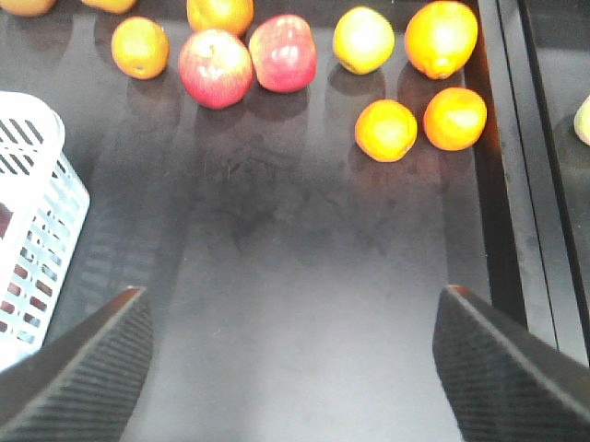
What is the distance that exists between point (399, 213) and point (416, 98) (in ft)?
0.588

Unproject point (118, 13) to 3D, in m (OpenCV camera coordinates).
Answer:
(-0.268, -0.289, 0.684)

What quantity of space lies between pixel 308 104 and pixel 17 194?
1.238ft

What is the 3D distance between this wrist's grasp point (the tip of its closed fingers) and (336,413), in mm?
379

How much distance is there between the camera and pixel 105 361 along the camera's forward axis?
0.092 meters

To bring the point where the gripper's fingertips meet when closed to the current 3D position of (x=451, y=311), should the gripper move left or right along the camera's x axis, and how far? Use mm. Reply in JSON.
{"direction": "right", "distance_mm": 37}

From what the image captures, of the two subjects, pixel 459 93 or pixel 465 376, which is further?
pixel 459 93

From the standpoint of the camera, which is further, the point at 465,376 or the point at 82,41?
the point at 82,41

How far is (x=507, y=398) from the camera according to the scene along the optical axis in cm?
8.8

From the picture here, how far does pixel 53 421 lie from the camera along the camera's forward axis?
73 mm

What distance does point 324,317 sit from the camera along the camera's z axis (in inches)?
19.51

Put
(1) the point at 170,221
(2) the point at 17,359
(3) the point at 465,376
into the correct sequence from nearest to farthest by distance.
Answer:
(3) the point at 465,376
(2) the point at 17,359
(1) the point at 170,221

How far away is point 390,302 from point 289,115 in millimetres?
279

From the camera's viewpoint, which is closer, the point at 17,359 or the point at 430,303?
the point at 17,359

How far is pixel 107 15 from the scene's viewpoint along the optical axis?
2.298 feet

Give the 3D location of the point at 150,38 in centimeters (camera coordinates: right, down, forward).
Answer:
(-19.3, -22.1, 59.8)

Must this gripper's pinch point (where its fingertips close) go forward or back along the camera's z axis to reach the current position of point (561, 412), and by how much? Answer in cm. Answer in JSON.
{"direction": "back", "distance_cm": 5.0}

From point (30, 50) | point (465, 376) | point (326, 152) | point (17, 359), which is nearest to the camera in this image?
point (465, 376)

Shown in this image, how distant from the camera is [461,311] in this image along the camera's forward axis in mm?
106

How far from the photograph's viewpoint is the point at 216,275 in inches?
20.26

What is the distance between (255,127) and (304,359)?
0.992 feet

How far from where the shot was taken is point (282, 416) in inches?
17.82

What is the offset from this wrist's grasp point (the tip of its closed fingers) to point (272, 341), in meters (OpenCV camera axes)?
(-0.027, 0.112, 0.364)

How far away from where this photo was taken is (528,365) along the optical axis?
81 mm

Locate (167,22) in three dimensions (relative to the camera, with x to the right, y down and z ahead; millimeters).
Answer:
(-199, -280, 695)

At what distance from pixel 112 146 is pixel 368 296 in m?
0.374

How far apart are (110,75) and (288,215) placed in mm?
334
